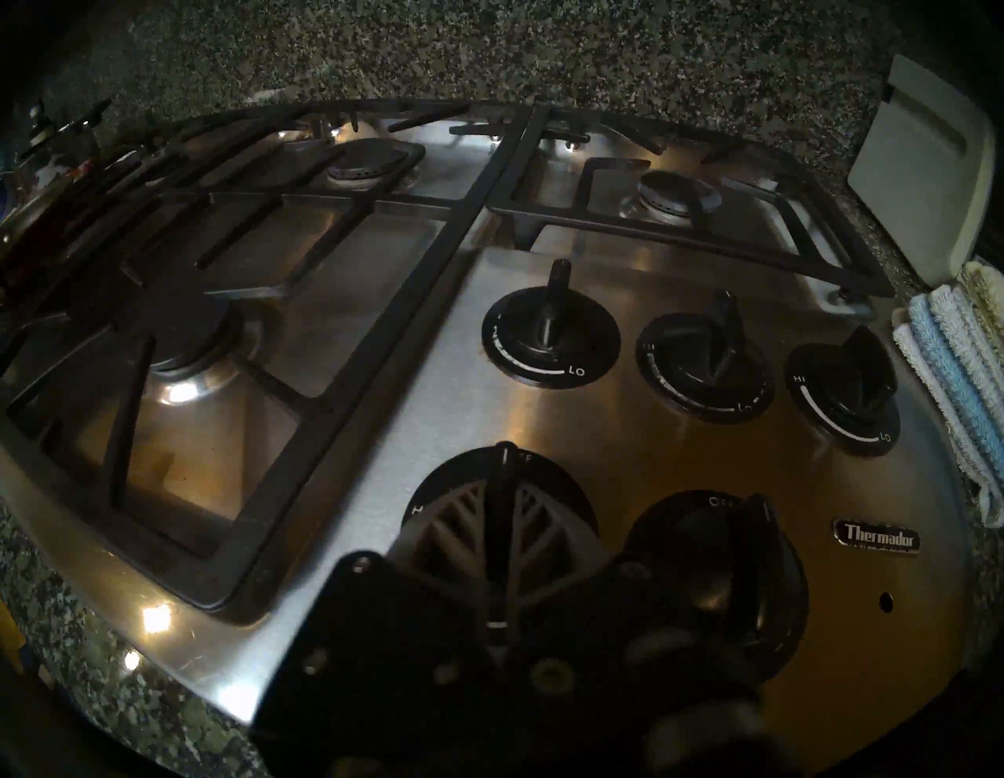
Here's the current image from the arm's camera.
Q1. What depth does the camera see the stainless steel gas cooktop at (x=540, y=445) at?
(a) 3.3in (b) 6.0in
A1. b

